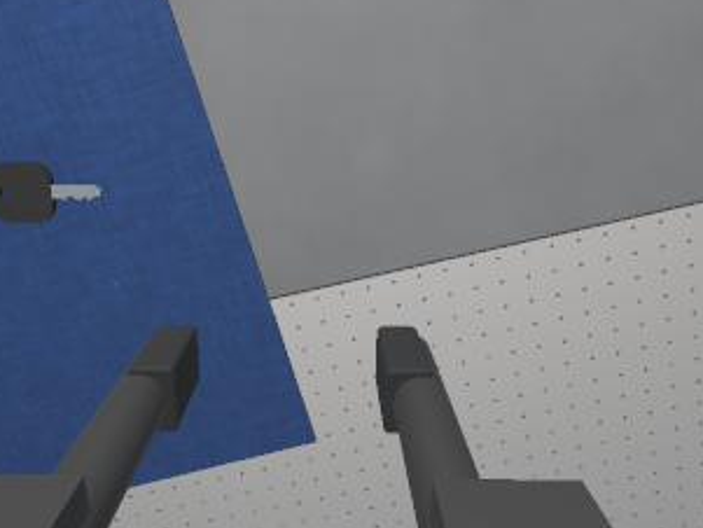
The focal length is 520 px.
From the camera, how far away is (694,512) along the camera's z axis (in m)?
1.178

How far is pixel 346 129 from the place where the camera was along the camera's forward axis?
20.4 centimetres

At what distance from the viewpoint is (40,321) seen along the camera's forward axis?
220mm

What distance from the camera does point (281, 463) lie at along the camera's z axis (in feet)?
3.561

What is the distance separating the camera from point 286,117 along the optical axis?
20.1 centimetres

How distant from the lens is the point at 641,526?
118.3 centimetres

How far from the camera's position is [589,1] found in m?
0.195

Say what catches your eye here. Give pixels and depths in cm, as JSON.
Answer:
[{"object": "key", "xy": [29, 192], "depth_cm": 19.9}]

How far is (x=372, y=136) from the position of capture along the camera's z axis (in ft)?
0.675
